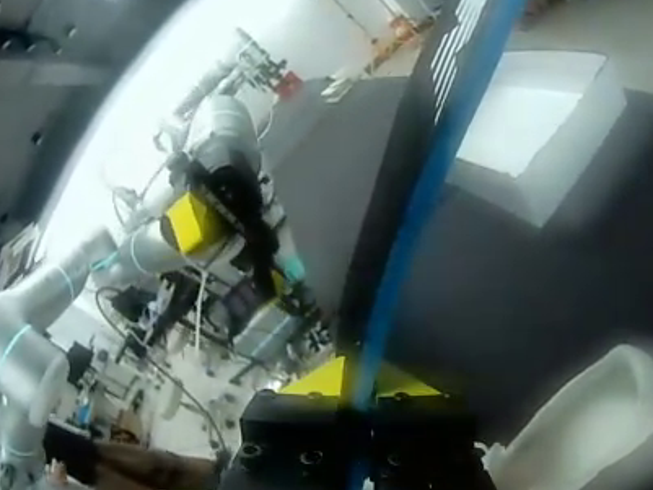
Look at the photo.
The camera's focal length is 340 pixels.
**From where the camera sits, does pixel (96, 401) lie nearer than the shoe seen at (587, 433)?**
no

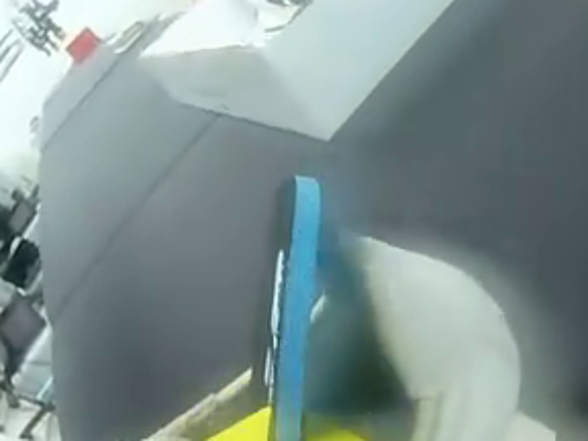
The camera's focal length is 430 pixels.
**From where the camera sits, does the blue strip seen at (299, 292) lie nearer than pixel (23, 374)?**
yes

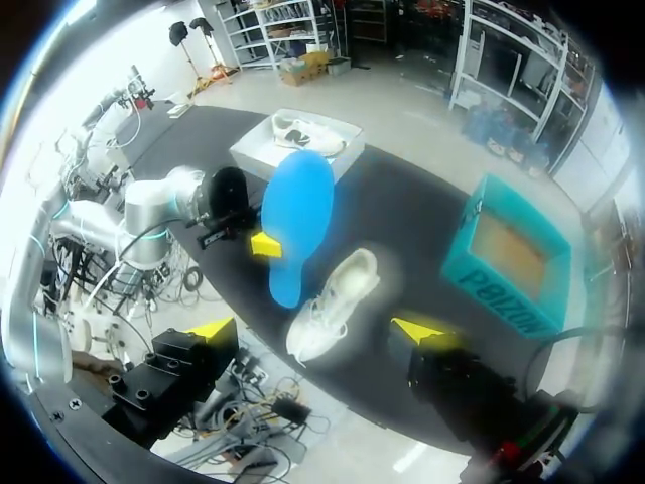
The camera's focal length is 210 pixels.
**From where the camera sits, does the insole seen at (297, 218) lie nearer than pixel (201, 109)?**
yes

